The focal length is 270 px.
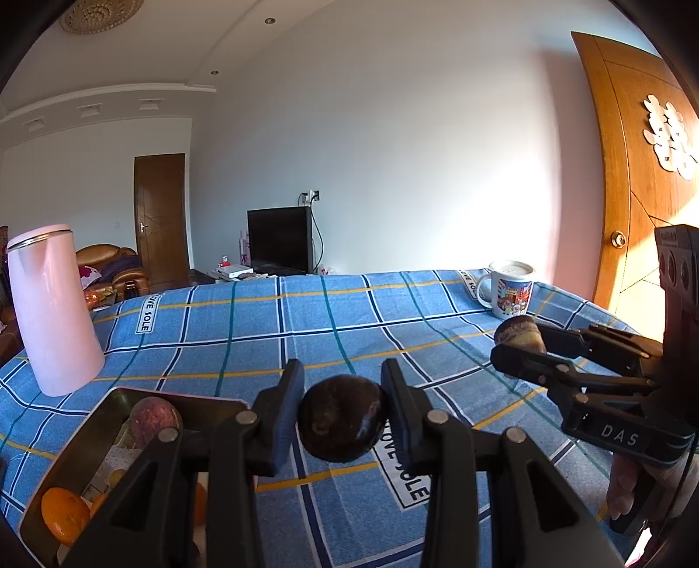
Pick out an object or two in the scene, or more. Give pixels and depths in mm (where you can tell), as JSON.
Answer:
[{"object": "purplish round fruit", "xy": [154, 417], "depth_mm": 152}, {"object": "open tin box", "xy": [88, 441]}, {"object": "counter", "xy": [332, 315], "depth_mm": 420}, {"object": "pink kettle", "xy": [53, 310]}, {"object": "dark round fruit", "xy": [343, 424], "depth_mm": 90}, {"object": "orange", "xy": [66, 516]}]

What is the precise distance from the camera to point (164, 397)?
18.1cm

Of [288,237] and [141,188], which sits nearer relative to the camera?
[288,237]

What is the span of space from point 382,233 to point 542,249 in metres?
0.865

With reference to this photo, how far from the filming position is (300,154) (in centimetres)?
172.9

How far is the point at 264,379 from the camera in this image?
0.286m

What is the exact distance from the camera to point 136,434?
0.141 m

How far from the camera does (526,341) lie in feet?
0.443

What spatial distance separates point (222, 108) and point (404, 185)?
8.964ft

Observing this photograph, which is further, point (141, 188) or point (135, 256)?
point (141, 188)

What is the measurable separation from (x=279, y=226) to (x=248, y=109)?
58.06 inches

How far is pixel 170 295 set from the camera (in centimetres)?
39.4

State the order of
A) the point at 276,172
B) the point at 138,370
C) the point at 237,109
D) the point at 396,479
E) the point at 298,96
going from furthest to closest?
the point at 237,109 > the point at 276,172 > the point at 298,96 > the point at 138,370 > the point at 396,479

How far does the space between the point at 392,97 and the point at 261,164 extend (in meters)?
1.372

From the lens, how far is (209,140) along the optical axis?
108.32 inches

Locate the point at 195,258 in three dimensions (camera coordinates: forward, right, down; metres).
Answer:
(3.852, -2.383, -0.655)

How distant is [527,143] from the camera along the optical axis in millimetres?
798

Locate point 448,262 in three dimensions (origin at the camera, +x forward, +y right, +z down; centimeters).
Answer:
(123.7, 52.8, -17.9)
